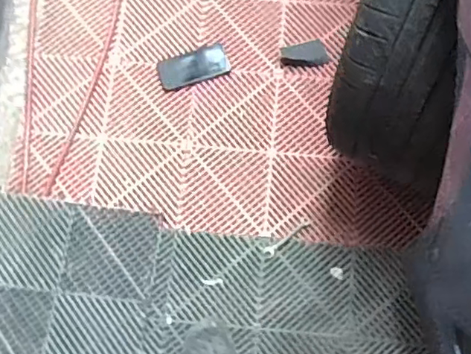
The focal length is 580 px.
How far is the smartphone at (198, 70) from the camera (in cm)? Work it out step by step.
Edges: (158, 78), (227, 56)
Actual span across the line of sight ≈ 17.7 cm
Apparent span = √((227 - 158)² + (78 - 56)²) = 72 px
Distance from the camera = focal length × actual span / apparent span = 580 × 17.7 / 72 = 142.6 cm
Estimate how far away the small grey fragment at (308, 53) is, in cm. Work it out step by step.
Edges: (280, 61), (327, 49)
Actual span across the line of sight ≈ 11.8 cm
Apparent span = √((327 - 280)² + (61 - 49)²) = 49 px
Distance from the camera = focal length × actual span / apparent span = 580 × 11.8 / 49 = 139.7 cm
